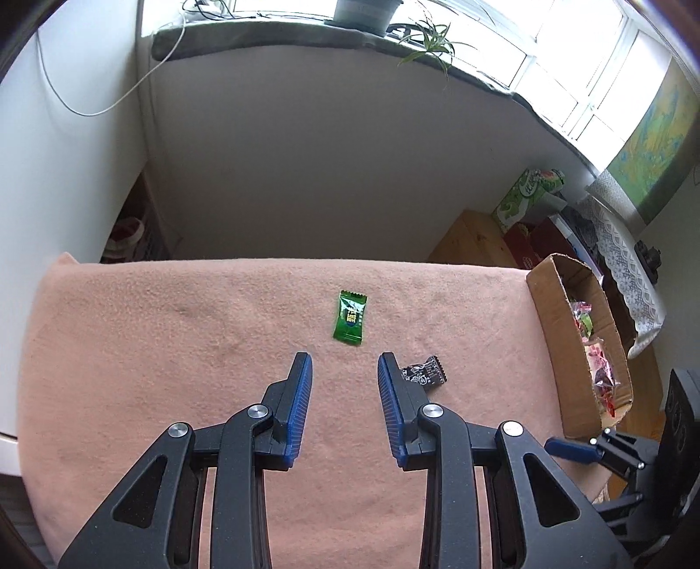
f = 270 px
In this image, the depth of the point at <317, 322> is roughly 23 cm.
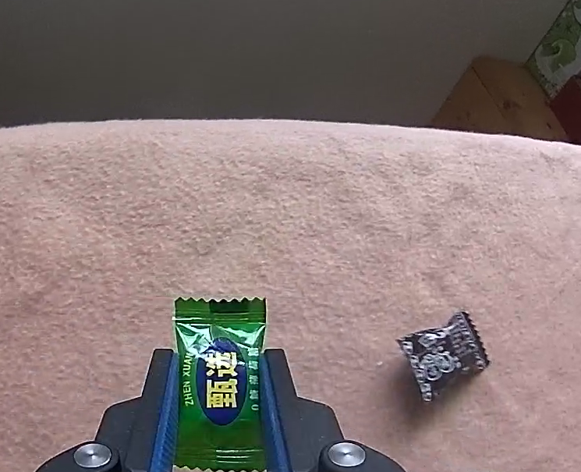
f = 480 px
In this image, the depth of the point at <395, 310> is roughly 20 cm.
